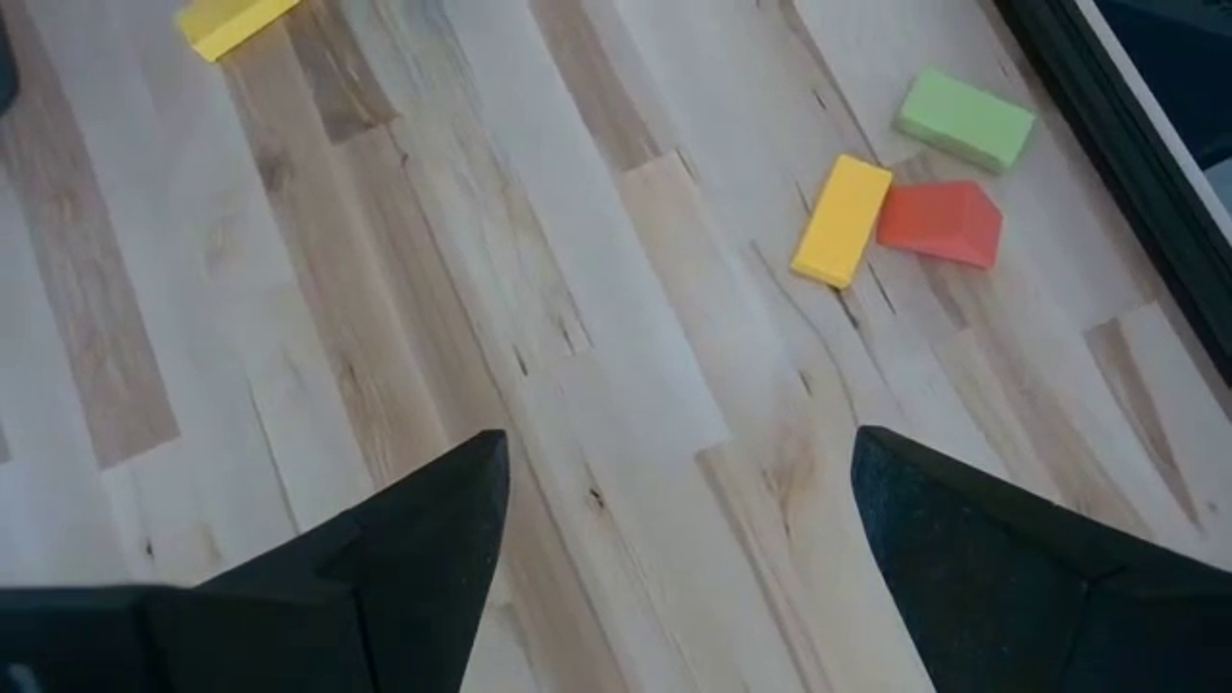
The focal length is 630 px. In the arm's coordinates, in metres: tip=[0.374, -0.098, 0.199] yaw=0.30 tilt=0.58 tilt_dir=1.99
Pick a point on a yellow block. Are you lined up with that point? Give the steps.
Yellow block: pixel (828, 256)
Going straight down, the gripper lands at: (677, 479)
Offset right in the image ~ 0.076 m
Offset up in the image ~ 0.105 m
Image right, in the arm's axes = (cos(yaw), sin(yaw)) = (cos(0.30), sin(0.30)) = (0.955, 0.296)
Image up, in the arm's axes = (-sin(yaw), cos(yaw)) = (-0.296, 0.955)
Move = offset right * image right + offset up * image up = 0.076 * (0.955, 0.296) + 0.105 * (-0.296, 0.955) = (0.041, 0.123) m
Target = tip + move = (0.374, -0.098) + (0.041, 0.123) = (0.415, 0.025) m
Length of the move = sqrt(0.041**2 + 0.123**2) = 0.130 m
Lined up (within 0.02 m)? 0.130 >= 0.02, so no
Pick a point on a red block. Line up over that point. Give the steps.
Red block: pixel (938, 214)
Going straight down, the gripper lands at: (677, 479)
Offset right in the image ~ 0.129 m
Offset up in the image ~ 0.125 m
Image right, in the arm's axes = (cos(yaw), sin(yaw)) = (cos(0.30), sin(0.30)) = (0.955, 0.296)
Image up, in the arm's axes = (-sin(yaw), cos(yaw)) = (-0.296, 0.955)
Move = offset right * image right + offset up * image up = 0.129 * (0.955, 0.296) + 0.125 * (-0.296, 0.955) = (0.086, 0.158) m
Target = tip + move = (0.374, -0.098) + (0.086, 0.158) = (0.460, 0.060) m
Length of the move = sqrt(0.086**2 + 0.158**2) = 0.180 m
Lined up already (within 0.02 m)? 0.180 >= 0.02, so no
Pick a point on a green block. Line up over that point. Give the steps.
Green block: pixel (955, 116)
Going straight down, the gripper lands at: (677, 479)
Offset right in the image ~ 0.143 m
Offset up in the image ~ 0.177 m
Image right, in the arm's axes = (cos(yaw), sin(yaw)) = (cos(0.30), sin(0.30)) = (0.955, 0.296)
Image up, in the arm's axes = (-sin(yaw), cos(yaw)) = (-0.296, 0.955)
Move = offset right * image right + offset up * image up = 0.143 * (0.955, 0.296) + 0.177 * (-0.296, 0.955) = (0.084, 0.211) m
Target = tip + move = (0.374, -0.098) + (0.084, 0.211) = (0.458, 0.113) m
Length of the move = sqrt(0.084**2 + 0.211**2) = 0.227 m
Lined up already (within 0.02 m)? 0.227 >= 0.02, so no
